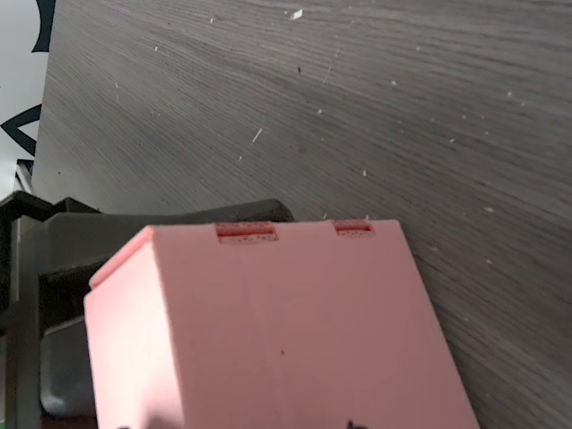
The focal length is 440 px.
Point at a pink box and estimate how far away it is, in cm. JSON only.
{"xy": [264, 333], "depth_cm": 10.3}
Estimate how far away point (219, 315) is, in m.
0.098
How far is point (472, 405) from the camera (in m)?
0.142
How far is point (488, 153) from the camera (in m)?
0.140
